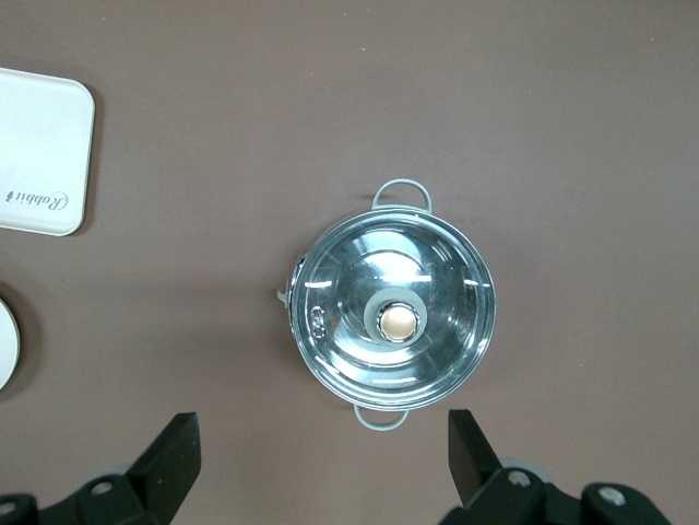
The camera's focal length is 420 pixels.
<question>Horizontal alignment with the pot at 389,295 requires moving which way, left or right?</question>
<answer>right</answer>
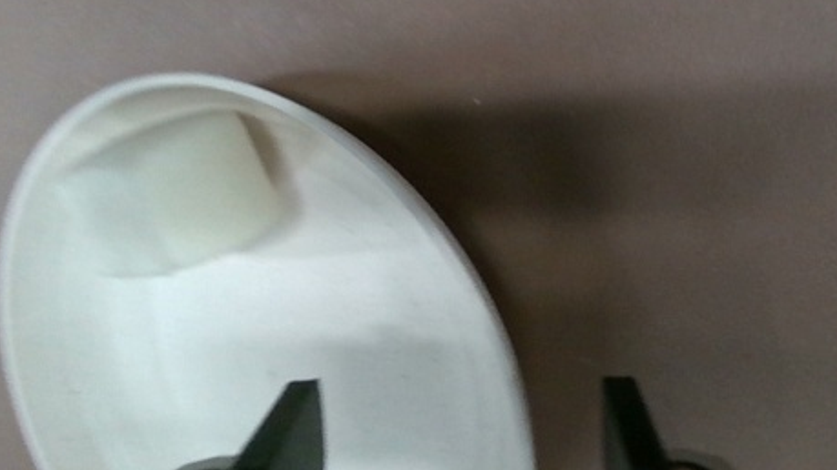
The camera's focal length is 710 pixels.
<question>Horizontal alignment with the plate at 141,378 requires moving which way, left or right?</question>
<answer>left</answer>
